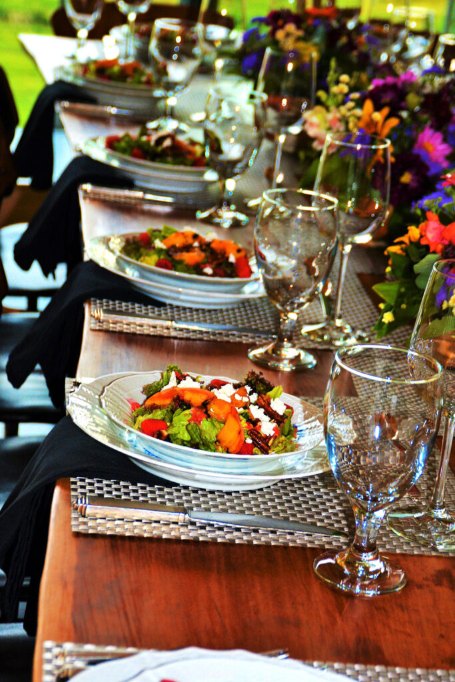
How wide is the wine glass at pixel [376, 451] from the gripper's point of view? Roughly is fine. -> About 7 cm across.
Work out how long the salad on plate at pixel [216, 414] is. Roughly is fine. -> Around 14 cm long.
Could you estimate how far the silverware at pixel [187, 515] is from the camera? Roughly is fine. -> Somewhere near 108 cm.
